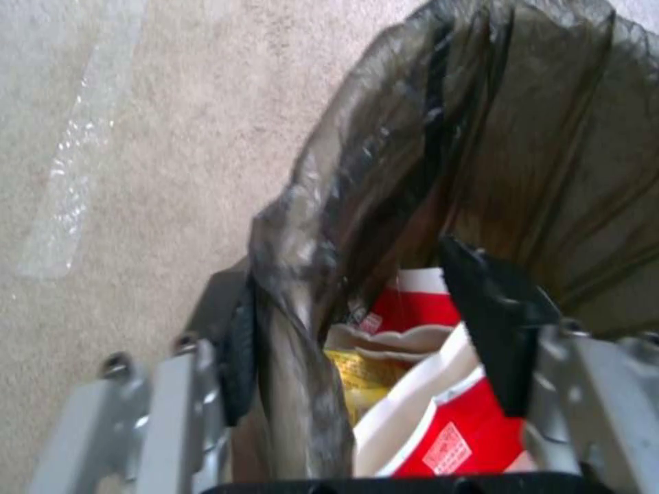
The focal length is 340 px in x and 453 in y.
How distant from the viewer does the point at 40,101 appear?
351 millimetres

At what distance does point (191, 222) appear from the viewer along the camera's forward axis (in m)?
0.346

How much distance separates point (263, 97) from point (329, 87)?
0.084 m

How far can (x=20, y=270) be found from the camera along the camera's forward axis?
1.010ft

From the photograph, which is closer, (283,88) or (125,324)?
(125,324)

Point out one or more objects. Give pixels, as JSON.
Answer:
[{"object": "yellow wrapper", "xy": [357, 377]}]

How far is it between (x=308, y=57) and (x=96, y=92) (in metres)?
0.245

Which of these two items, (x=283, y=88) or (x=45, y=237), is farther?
(x=283, y=88)

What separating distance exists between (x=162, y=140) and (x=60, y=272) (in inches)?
5.39

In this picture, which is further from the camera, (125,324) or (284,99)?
(284,99)

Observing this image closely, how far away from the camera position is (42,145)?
0.338m

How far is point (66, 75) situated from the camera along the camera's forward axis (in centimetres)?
36.5

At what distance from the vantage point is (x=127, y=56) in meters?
0.384

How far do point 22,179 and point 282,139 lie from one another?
0.259 meters

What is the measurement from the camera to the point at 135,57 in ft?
1.264

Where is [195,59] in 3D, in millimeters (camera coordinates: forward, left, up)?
(399, 160, 172)

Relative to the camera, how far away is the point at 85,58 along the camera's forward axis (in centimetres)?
37.4

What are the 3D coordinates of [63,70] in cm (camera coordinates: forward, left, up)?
(36.6, 29.4, 14.9)
